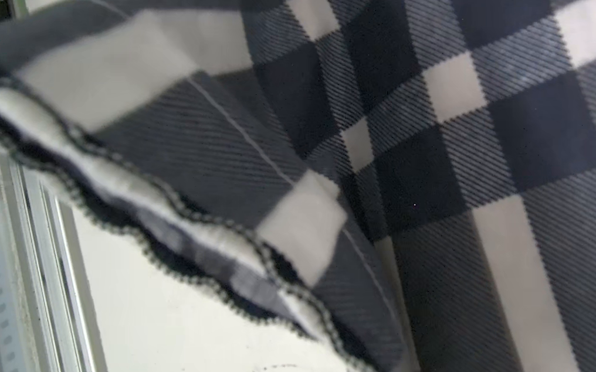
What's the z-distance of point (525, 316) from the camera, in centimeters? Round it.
10 cm
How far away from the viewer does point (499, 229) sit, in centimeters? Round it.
10 cm
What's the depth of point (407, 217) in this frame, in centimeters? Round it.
12 cm
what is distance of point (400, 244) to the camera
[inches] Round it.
5 in
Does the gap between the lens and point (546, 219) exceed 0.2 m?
no
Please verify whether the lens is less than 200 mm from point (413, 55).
yes
